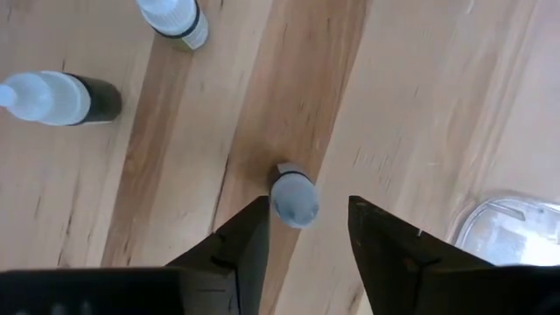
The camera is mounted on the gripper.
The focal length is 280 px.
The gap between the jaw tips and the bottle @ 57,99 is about 9.2 centimetres.
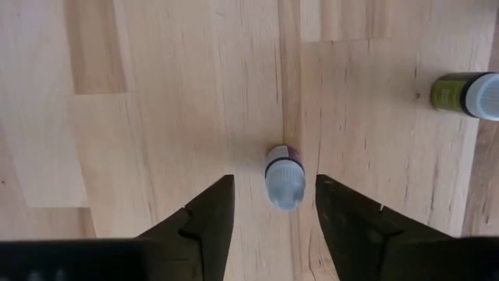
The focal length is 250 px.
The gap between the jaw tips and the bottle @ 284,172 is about 0.7 centimetres.
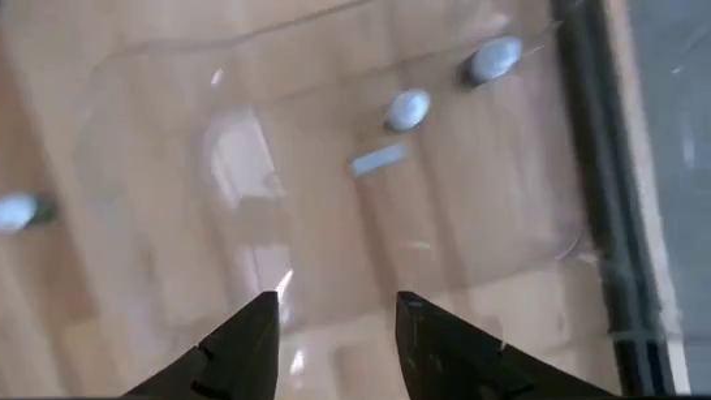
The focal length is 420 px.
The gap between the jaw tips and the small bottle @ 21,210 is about 21.2 centimetres.
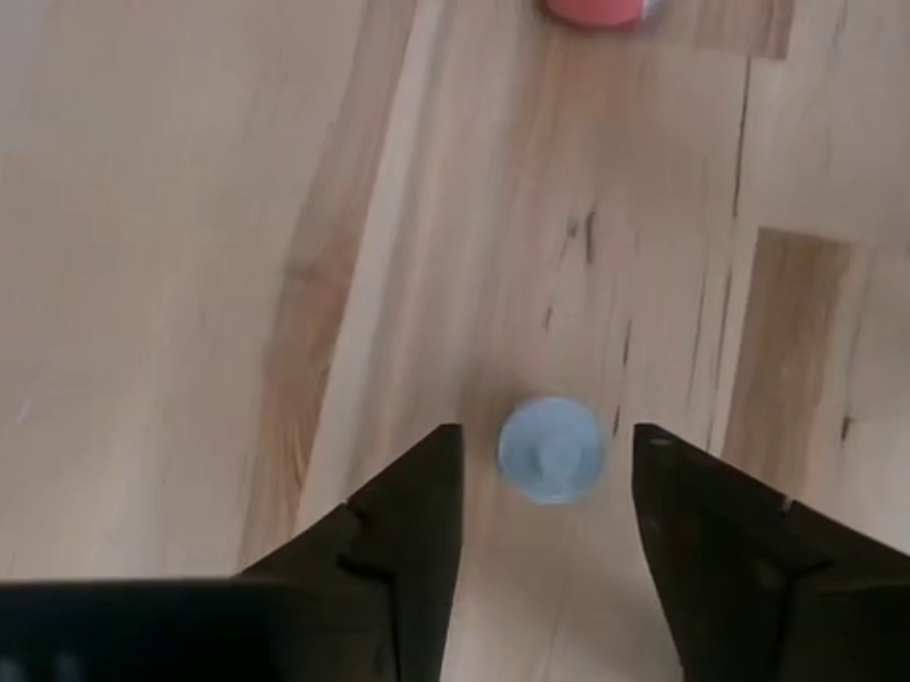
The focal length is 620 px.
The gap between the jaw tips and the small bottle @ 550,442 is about 1.3 centimetres.
